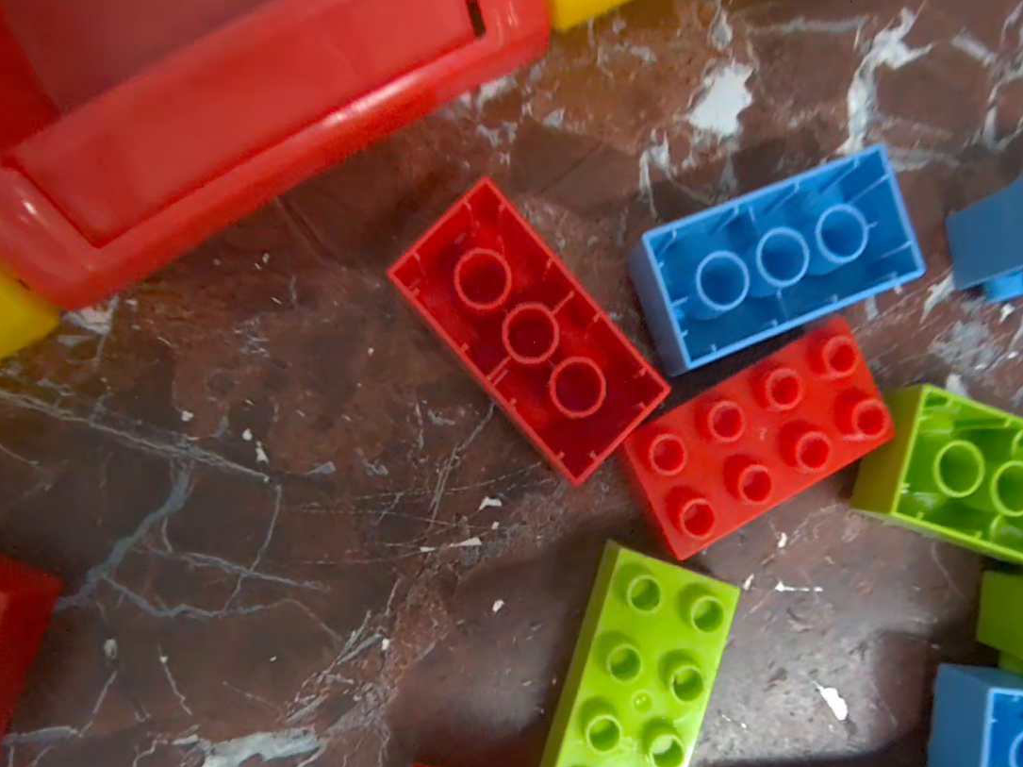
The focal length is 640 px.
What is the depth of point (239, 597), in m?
0.164
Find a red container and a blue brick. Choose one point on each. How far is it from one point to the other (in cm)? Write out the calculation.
Red container: at (352, 8), depth ~ 12.4 cm
Blue brick: at (779, 257), depth ~ 15.9 cm
Gap in the image plane ~ 10.2 cm
Depth gap = 15.9 - 12.4 = 3.5 cm
Total distance = sqrt(gap in the image plane**2 + depth gap**2) = sqrt(10.2**2 + 3.5**2) = 10.8 cm
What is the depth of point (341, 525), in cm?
16.6
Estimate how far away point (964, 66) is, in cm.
18.1
